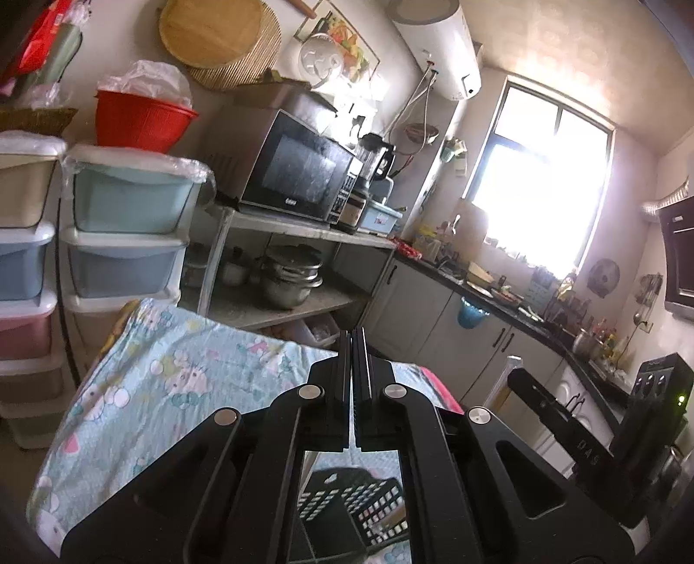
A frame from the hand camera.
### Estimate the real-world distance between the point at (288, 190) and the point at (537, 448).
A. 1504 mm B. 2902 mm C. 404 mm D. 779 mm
A

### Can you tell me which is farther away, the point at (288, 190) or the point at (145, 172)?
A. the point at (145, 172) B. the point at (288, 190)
B

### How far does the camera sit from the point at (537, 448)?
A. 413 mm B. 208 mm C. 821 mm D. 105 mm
C

